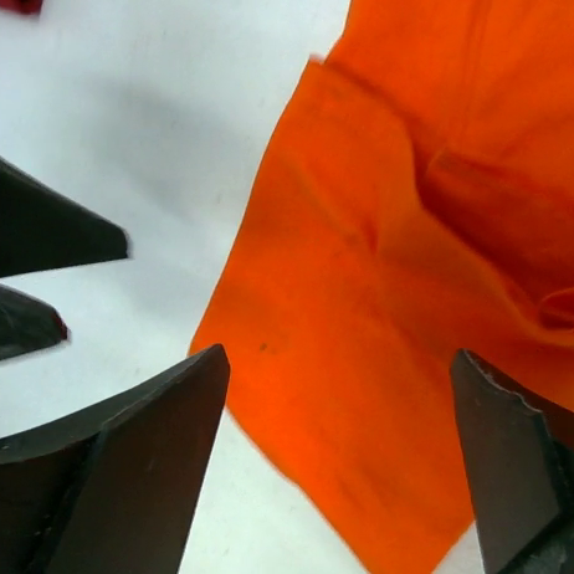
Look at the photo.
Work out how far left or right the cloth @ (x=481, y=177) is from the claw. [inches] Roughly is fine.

2 inches to the right

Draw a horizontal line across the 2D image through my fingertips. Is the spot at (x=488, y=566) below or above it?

below

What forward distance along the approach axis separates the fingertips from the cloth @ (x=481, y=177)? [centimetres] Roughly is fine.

9 centimetres

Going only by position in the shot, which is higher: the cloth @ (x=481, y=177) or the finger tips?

the cloth @ (x=481, y=177)

